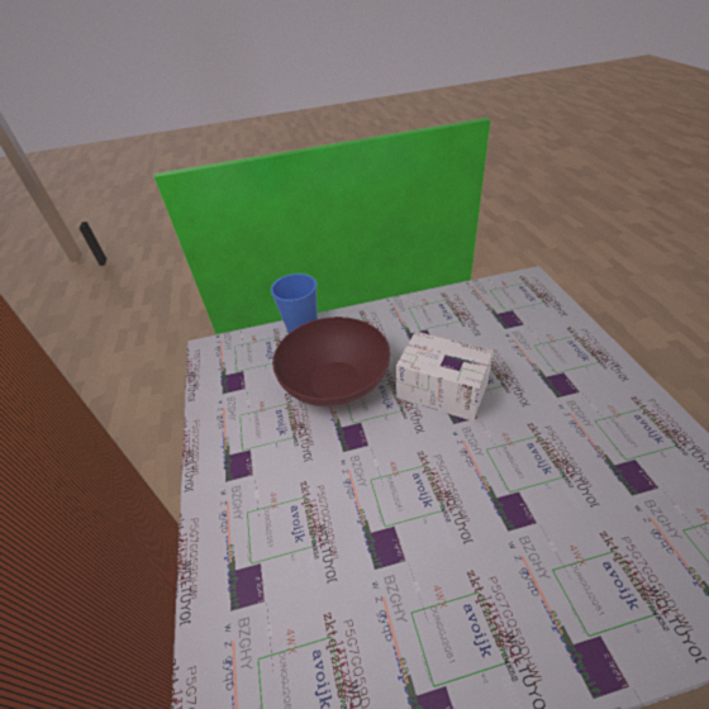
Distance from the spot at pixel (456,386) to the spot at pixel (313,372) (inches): 10
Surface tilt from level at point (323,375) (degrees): 0
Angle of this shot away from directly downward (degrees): 46
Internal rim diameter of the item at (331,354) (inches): 7
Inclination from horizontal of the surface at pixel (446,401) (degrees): 90
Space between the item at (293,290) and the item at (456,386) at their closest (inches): 8
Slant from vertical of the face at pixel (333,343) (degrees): 49
